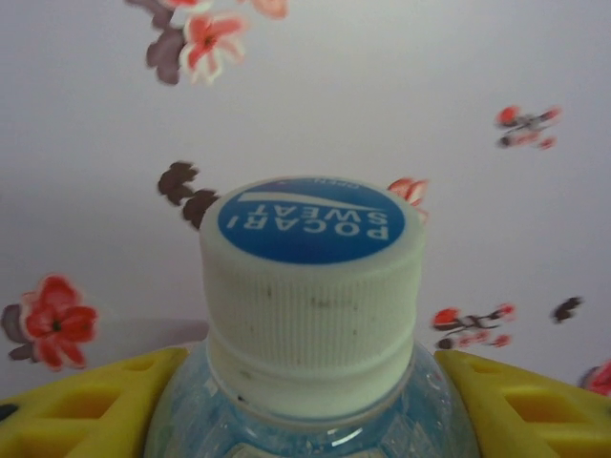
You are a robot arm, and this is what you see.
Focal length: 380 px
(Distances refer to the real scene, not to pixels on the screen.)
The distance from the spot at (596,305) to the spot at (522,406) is 52.1cm.
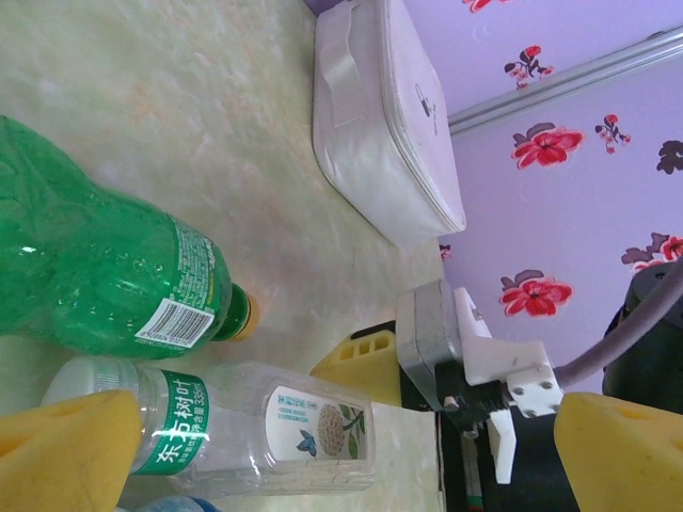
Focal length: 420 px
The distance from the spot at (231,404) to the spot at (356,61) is 34.0cm.
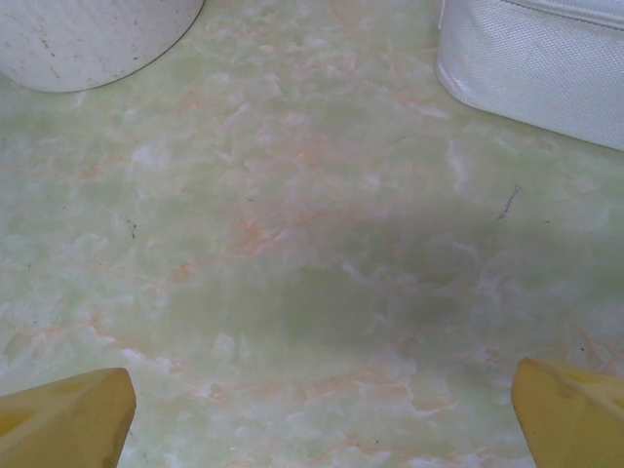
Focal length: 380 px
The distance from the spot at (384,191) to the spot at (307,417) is 14.4cm.
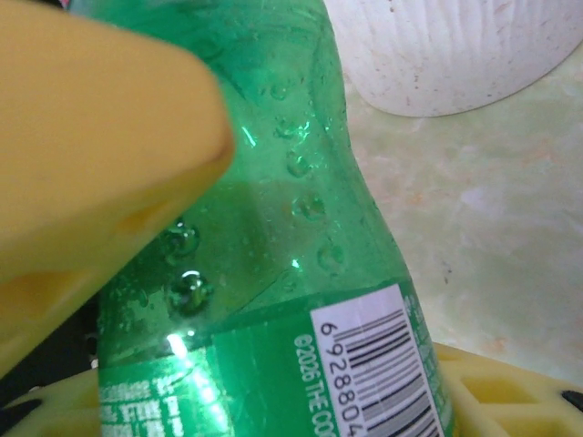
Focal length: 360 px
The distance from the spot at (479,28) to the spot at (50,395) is 29.3cm.
